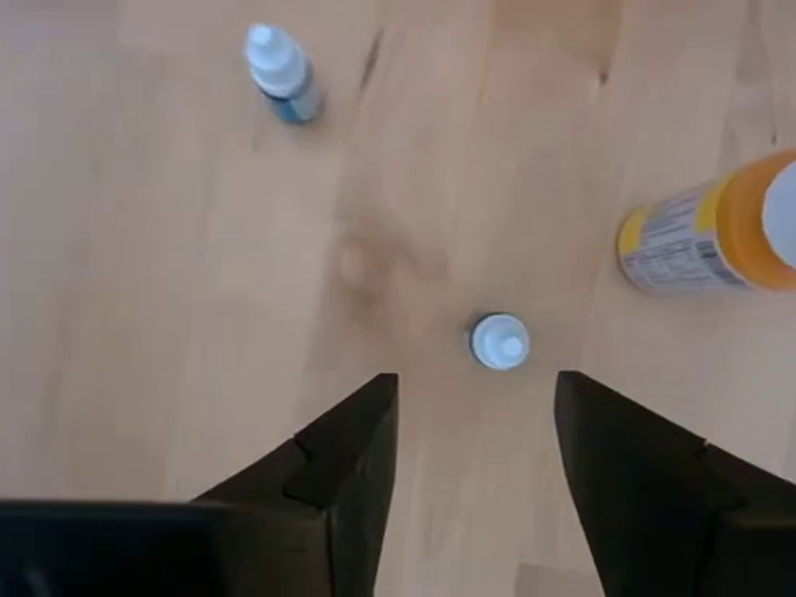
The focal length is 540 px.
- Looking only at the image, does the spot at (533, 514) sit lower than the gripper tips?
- Yes.
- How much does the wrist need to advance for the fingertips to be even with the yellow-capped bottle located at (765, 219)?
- 2.8 centimeters.
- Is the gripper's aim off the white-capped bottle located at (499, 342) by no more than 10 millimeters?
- No.
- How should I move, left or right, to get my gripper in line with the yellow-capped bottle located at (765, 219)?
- Right.
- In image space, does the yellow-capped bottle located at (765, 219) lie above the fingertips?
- Yes.
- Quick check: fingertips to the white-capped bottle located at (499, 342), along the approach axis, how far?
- 6.0 centimeters.
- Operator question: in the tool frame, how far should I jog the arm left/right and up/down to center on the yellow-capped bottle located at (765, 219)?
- 7.3 centimeters to the right, 3.1 centimeters up.
